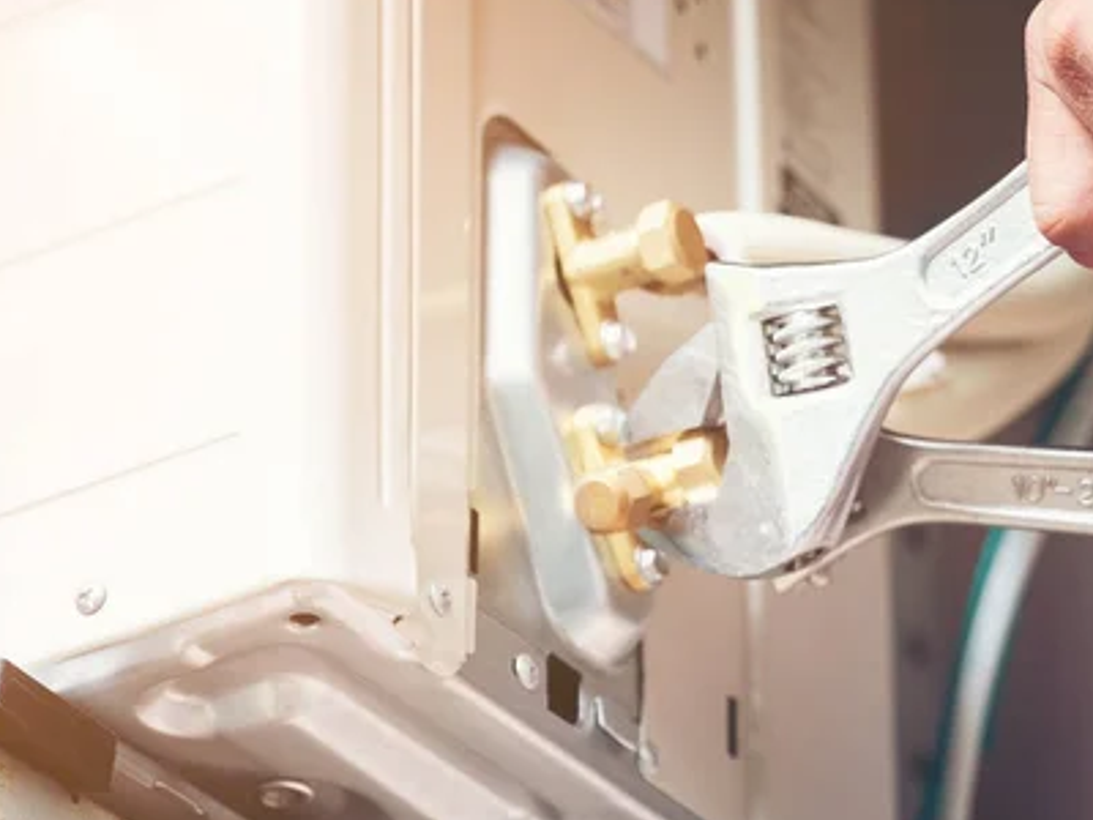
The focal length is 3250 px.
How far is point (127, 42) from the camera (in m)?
0.849
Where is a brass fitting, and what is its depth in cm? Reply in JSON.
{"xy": [635, 487], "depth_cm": 84.8}
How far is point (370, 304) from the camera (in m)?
0.810
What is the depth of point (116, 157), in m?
0.837
